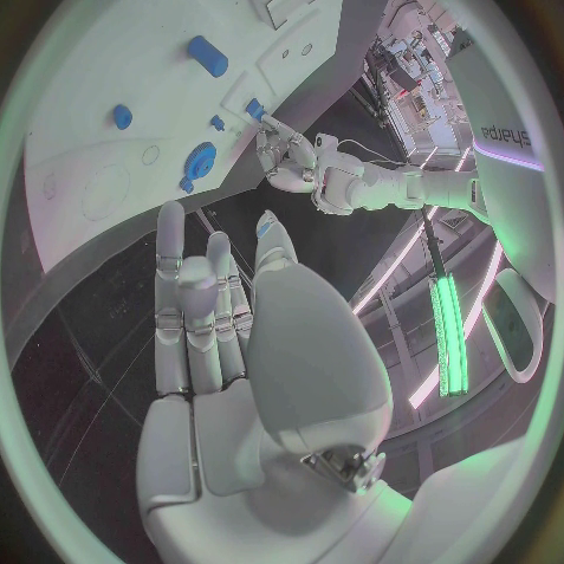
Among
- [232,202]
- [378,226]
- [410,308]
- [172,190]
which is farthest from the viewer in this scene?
[410,308]

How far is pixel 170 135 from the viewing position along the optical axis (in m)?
0.130

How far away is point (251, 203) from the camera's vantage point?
0.977 m

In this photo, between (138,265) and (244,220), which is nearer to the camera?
(138,265)

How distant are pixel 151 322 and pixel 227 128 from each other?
0.714 metres

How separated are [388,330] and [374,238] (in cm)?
179.3

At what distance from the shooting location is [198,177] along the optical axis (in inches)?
9.16

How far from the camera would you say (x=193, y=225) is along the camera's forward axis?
31.11 inches

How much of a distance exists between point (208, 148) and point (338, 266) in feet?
4.030

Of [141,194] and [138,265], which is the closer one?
[141,194]

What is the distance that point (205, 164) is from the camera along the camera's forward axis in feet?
0.720

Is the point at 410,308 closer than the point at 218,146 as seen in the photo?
No

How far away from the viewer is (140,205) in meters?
0.168

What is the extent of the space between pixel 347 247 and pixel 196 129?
1264 millimetres

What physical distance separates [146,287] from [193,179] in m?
0.626

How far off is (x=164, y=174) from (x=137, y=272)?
2.091 ft

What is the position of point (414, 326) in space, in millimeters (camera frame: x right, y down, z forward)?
(2236, 606, 2115)

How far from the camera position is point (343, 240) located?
3.983 feet

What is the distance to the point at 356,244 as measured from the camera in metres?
1.251

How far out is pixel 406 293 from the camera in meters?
2.439

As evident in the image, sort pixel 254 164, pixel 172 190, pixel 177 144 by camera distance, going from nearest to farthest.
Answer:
1. pixel 177 144
2. pixel 172 190
3. pixel 254 164

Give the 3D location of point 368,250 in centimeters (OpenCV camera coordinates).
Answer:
(77.1, -22.6, 129.5)

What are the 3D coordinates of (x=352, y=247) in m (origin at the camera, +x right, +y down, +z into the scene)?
(0.597, -0.229, 1.254)
